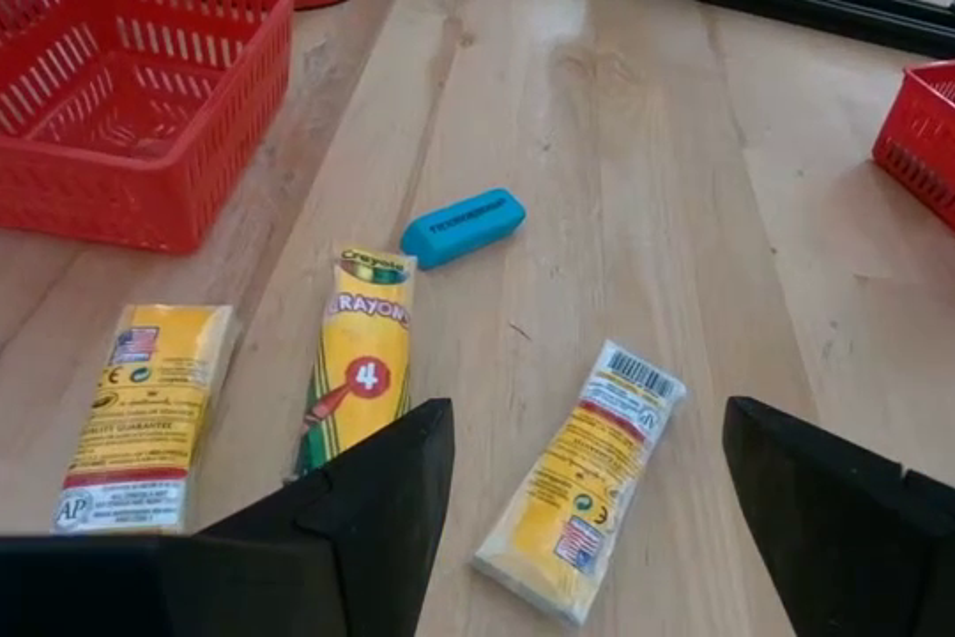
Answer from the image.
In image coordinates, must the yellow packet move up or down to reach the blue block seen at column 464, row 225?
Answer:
up
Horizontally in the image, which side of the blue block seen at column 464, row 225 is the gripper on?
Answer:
right
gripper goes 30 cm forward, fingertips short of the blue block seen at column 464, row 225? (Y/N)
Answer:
N
